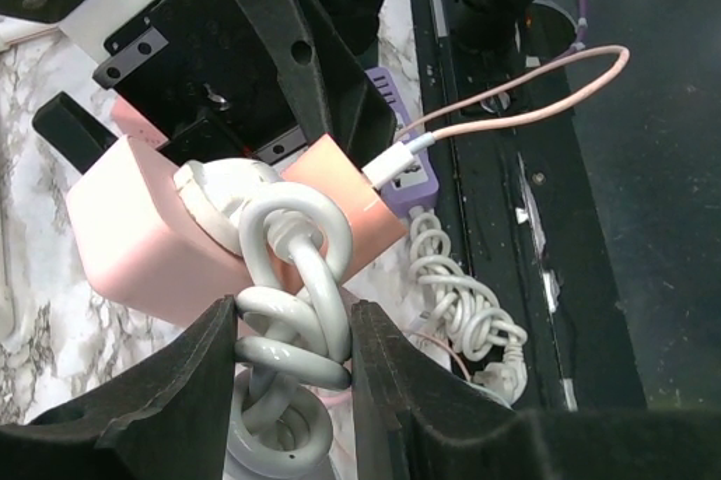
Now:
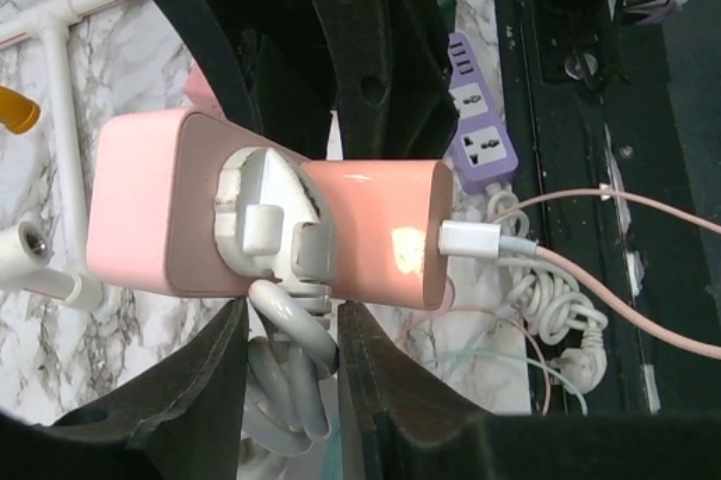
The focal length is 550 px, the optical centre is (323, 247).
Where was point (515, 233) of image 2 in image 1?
[438, 253]
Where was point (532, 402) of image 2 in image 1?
hidden
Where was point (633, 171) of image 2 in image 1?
[545, 196]
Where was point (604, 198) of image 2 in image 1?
[520, 221]
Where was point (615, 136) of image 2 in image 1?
[528, 164]
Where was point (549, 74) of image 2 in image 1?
[466, 108]
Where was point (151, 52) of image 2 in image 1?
[81, 80]
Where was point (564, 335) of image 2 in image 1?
[487, 351]
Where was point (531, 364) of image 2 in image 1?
hidden
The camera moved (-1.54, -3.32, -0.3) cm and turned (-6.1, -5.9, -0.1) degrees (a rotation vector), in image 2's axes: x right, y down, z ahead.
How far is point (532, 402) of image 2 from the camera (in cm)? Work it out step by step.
In image 1: hidden, so can't triangulate
Depth by eye ≈ 45.4 cm
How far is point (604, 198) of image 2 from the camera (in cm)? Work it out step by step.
In image 1: (520, 221)
Lens distortion: small
Without the rotation = (520, 221) rotated by (6.1, 5.9, 0.1) degrees = (589, 160)
Disparity in y = 160 - 198 = -38 px
Pixels from centre = 160 - 247 = -87 px
Depth = (focal length · move down - pixels from centre · move ahead) / disparity = (550 · (-3.32) - (-87) · (-0.3)) / (-38) = (-1826 - 26.1) / (-38) = -1852.1 / (-38) = 48.7 cm
